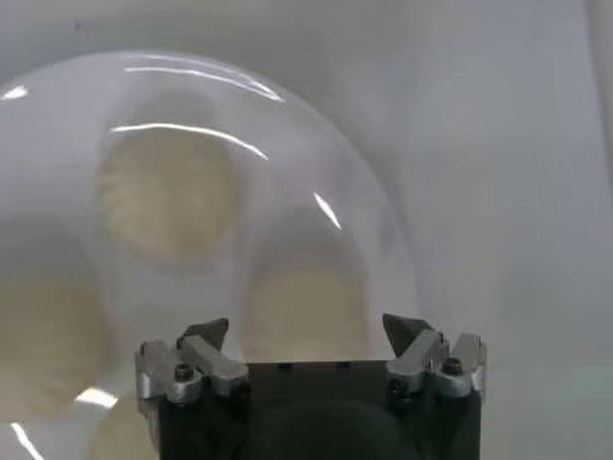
The surface at (503, 330) and the surface at (393, 49): distance, in millimetres? Just the number.
=> 222
Looking at this photo, what's the depth of the surface at (311, 388), in millimetres? Just the number.
=> 146
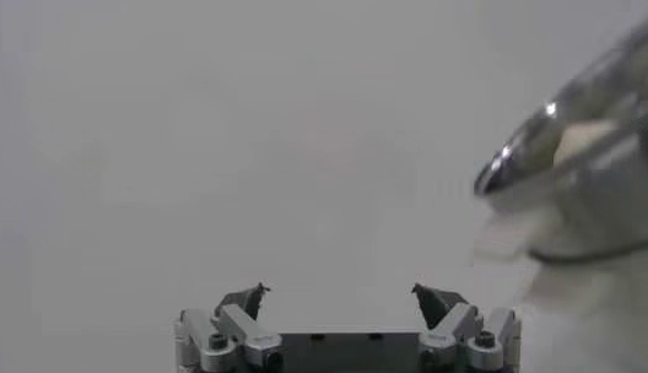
The surface at (507, 23) and the surface at (549, 43): distance, in millimetres? Just the number.
=> 73
Looking at this photo, what's the depth of the surface at (507, 23), in millimetres? Just the number.
=> 653
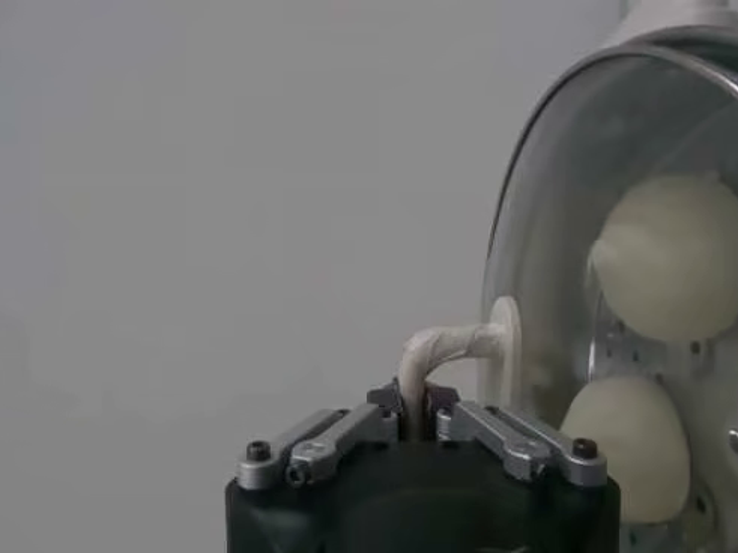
The surface at (32, 75) and the surface at (131, 445): distance, in millimetres? Just the number.
=> 380
Looking at this photo, what's the depth of the surface at (454, 265), in millimetres? Just the number.
=> 503
